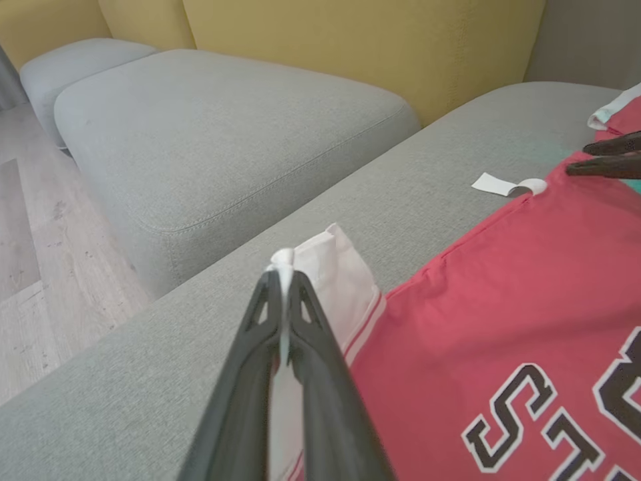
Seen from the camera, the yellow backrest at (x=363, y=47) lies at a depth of 70.7 cm.
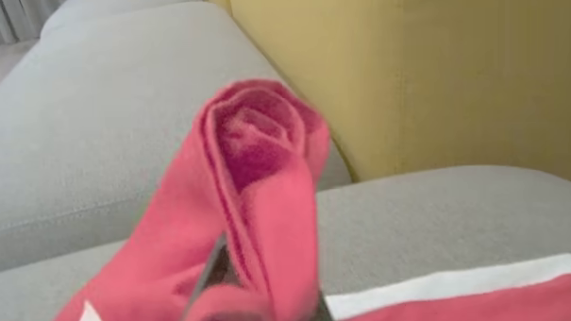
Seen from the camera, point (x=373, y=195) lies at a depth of 38.5 cm.
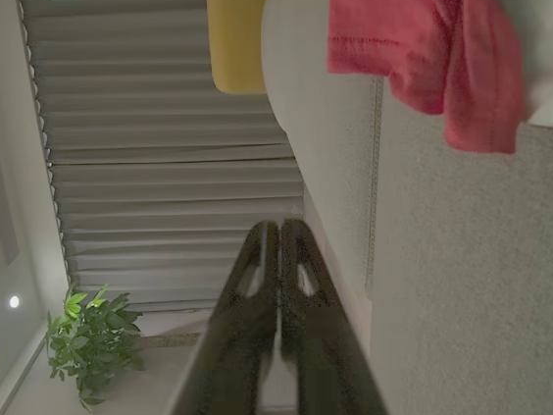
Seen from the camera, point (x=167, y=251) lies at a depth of 409.3 cm.
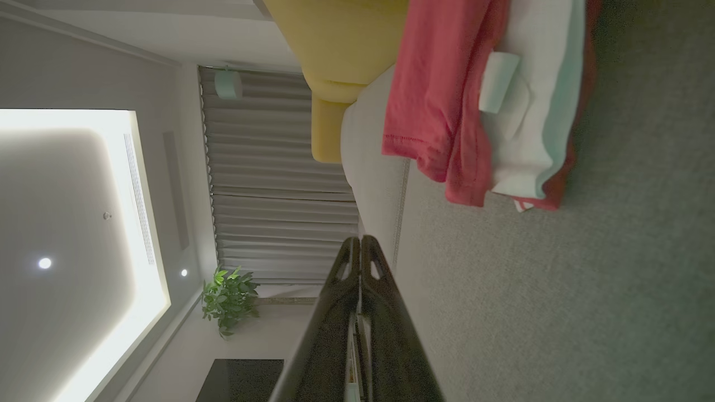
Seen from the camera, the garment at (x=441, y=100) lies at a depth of 14.7 cm.
